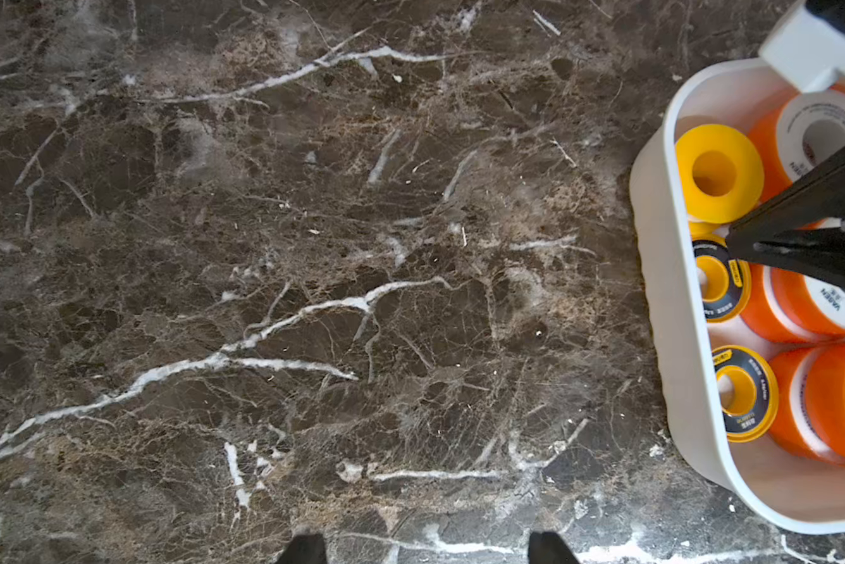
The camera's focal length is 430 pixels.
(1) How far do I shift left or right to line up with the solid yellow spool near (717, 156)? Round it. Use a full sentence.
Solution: Measured sideways from the fingers, the position of the solid yellow spool near (717, 156) is 18 cm right.
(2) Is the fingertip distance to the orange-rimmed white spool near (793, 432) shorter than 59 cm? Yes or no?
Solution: Yes
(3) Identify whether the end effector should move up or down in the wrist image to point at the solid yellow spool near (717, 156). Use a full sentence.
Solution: From the wrist cam's viewpoint, getting the tool on the solid yellow spool near (717, 156) means going up.
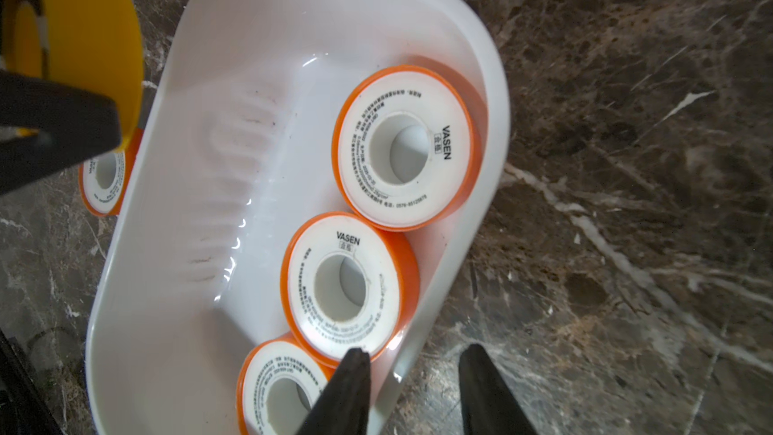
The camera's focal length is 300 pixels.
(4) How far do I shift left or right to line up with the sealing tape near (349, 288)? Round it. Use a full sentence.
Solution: Measured sideways from the fingers, the position of the sealing tape near (349, 288) is 4 cm left.
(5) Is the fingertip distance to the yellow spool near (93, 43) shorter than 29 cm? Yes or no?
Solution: Yes
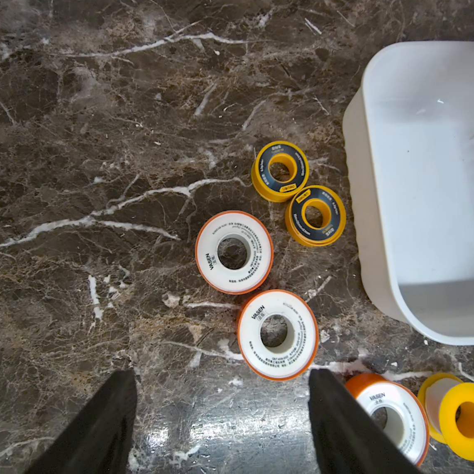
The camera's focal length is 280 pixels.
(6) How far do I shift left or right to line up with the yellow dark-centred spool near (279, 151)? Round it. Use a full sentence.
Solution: Measured sideways from the fingers, the position of the yellow dark-centred spool near (279, 151) is 6 cm right.
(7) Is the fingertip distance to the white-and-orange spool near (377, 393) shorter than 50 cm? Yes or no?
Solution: Yes
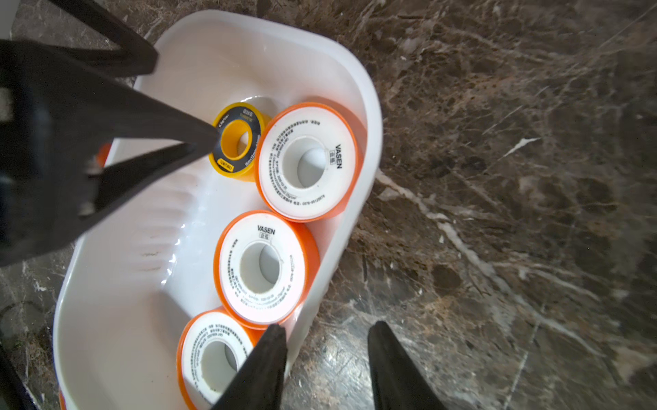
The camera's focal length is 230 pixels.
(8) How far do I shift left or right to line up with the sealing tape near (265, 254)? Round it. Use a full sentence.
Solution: Measured sideways from the fingers, the position of the sealing tape near (265, 254) is 5 cm left.
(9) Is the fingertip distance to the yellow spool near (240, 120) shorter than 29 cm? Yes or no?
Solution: Yes
